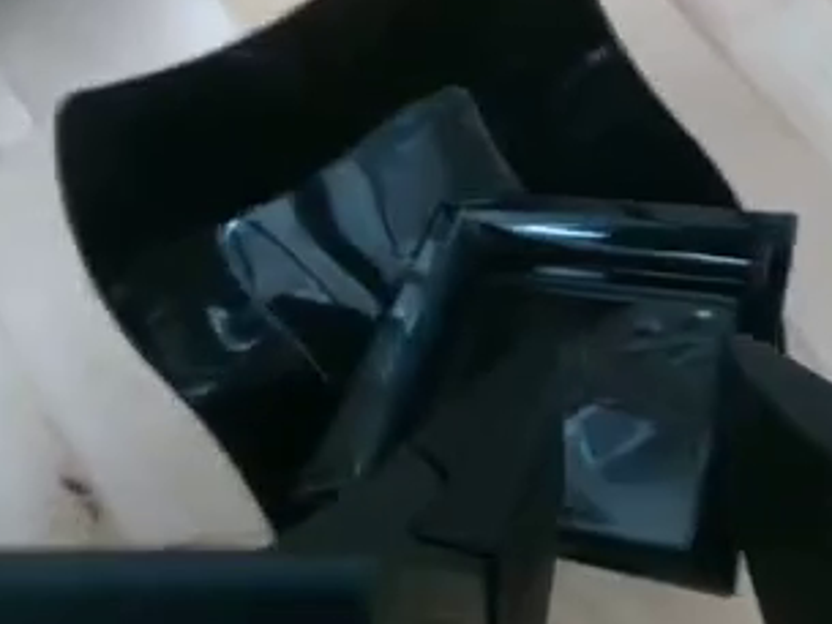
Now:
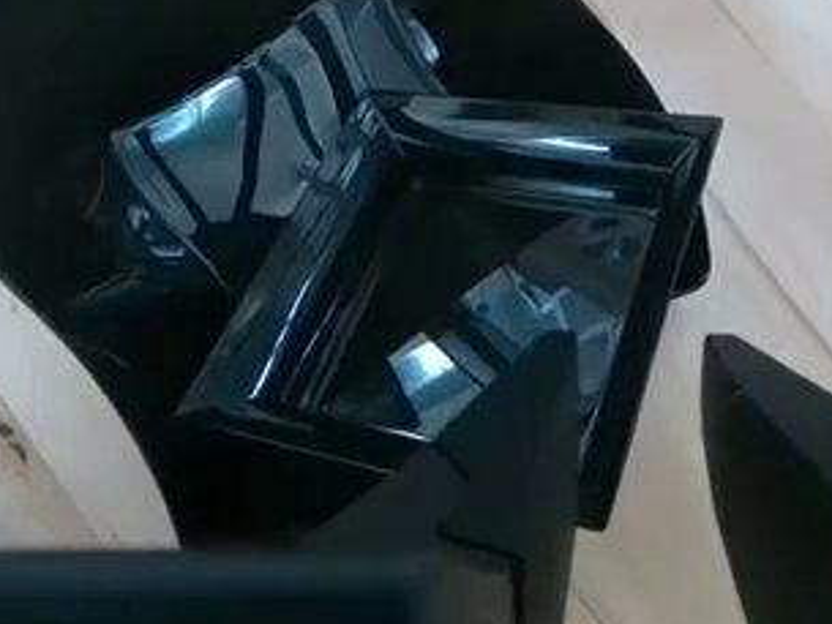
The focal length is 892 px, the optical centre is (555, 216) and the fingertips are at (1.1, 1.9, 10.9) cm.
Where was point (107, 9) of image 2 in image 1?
[236, 102]
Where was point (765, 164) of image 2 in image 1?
[823, 266]
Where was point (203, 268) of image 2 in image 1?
[297, 347]
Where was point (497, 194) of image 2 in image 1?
[577, 286]
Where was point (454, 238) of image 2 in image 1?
[535, 327]
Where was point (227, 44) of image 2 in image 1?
[326, 141]
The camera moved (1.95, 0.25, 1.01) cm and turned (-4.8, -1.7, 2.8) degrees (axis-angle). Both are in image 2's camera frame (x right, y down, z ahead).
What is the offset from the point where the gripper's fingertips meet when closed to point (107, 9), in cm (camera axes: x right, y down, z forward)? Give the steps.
In image 1: (236, 102)
Lens distortion: small
Corrected for the turn = (236, 102) rotated by (4.8, 1.7, -2.8) degrees = (254, 42)
Disparity in x = 254 − 107 = 147 px
Pixels from centre = 254 − 555 = -301 px
Depth = (focal length × move right − pixels from centre × move ahead) ÷ disparity = (892 × 1.95 − (-301) × 1.01) ÷ 147 = (1739.4 − (-304.01)) ÷ 147 = 2043.41 ÷ 147 = 13.9 cm
Right of the camera = (x − centre x) × depth ÷ focal length = (107 − 555) × 13.9 ÷ 892 = -7.0 cm
Down from the camera = (y − centre y) × depth ÷ focal length = (9 − 216) × 13.9 ÷ 892 = -3.2 cm
Offset = (right, down, depth) − fingertips = (-7.0, -3.2, 13.9) − (1.1, 1.9, 10.9) = (-8.1, -5.1, 3.0) cm
Is that point where the fingertips would close? no
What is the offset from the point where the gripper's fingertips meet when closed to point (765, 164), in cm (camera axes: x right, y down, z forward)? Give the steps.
In image 1: (823, 266)
Lens distortion: small
Corrected for the turn = (823, 266) rotated by (4.8, 1.7, -2.8) degrees = (852, 177)
Disparity in x = 852 − 765 = 87 px
Pixels from centre = 852 − 555 = 297 px
Depth = (focal length × move right − pixels from centre × move ahead) ÷ disparity = (892 × 1.95 − 297 × 1.01) ÷ 87 = (1739.4 − 299.97) ÷ 87 = 1439.43 ÷ 87 = 16.5 cm
Right of the camera = (x − centre x) × depth ÷ focal length = (765 − 555) × 16.5 ÷ 892 = 3.9 cm
Down from the camera = (y − centre y) × depth ÷ focal length = (164 − 216) × 16.5 ÷ 892 = -1.0 cm
Offset = (right, down, depth) − fingertips = (3.9, -1.0, 16.5) − (1.1, 1.9, 10.9) = (2.8, -2.9, 5.6) cm
Is that point where the fingertips would close? no
